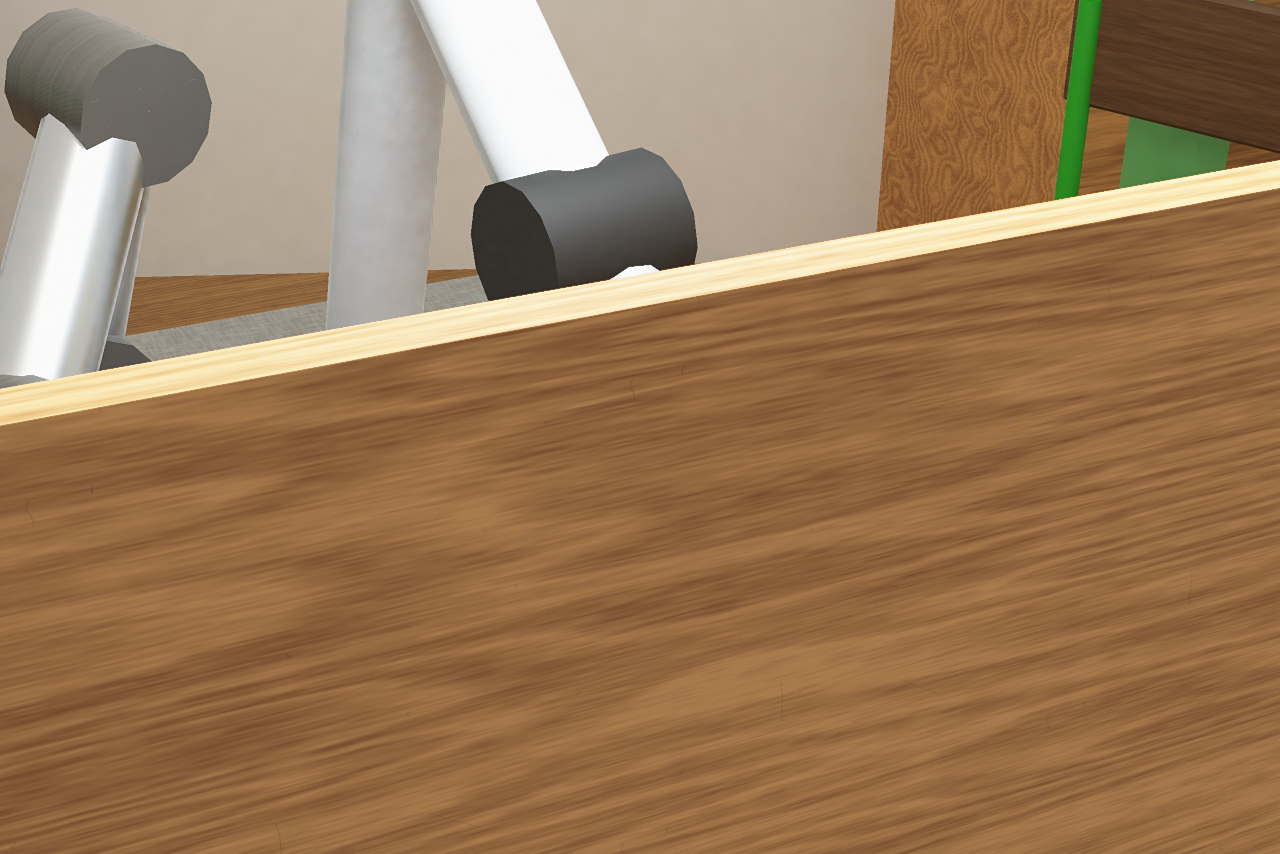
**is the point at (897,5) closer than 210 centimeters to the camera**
No

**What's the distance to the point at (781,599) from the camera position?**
63.5 centimeters

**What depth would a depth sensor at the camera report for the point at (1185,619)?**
72.8 centimeters

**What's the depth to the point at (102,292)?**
117.5 centimeters

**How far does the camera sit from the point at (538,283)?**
100.5 centimeters

